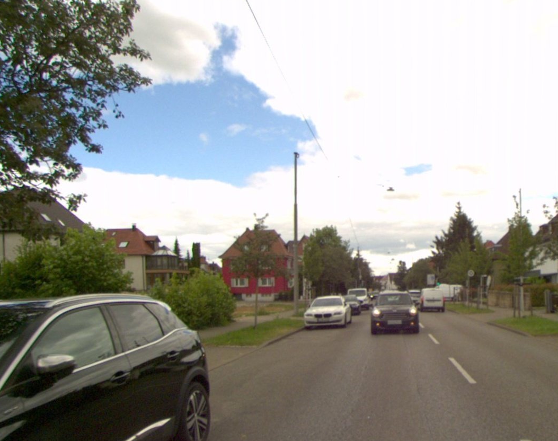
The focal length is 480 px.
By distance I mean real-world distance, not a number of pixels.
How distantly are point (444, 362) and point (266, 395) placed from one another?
4392 mm

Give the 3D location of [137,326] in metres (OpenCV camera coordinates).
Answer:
(-1.24, 0.99, 4.74)

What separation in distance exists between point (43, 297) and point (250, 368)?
8.97 metres

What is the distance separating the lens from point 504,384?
295 inches

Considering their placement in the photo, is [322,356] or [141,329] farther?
[322,356]

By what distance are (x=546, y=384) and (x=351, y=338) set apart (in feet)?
31.7

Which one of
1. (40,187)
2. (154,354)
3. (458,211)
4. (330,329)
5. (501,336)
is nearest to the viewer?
(154,354)

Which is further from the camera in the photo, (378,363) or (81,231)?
(81,231)

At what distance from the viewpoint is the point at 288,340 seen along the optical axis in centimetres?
1784

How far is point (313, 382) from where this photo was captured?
890cm

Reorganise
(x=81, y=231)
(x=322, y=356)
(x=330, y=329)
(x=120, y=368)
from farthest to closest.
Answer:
(x=330, y=329) → (x=81, y=231) → (x=322, y=356) → (x=120, y=368)

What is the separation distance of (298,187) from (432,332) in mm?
16803

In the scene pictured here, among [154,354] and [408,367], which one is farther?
[408,367]

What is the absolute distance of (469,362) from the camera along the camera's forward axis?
392 inches

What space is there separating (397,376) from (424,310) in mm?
25995

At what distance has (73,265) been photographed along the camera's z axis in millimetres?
18198

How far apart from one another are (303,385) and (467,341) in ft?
25.6

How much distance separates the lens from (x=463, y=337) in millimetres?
15410

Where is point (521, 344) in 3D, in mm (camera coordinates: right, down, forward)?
(7379, 3683, 13181)

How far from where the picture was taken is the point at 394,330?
1869 cm

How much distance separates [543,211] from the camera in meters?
15.5

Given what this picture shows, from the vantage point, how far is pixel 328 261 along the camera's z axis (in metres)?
39.8

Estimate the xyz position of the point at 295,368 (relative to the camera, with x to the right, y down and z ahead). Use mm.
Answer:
(413, 3377, 10932)
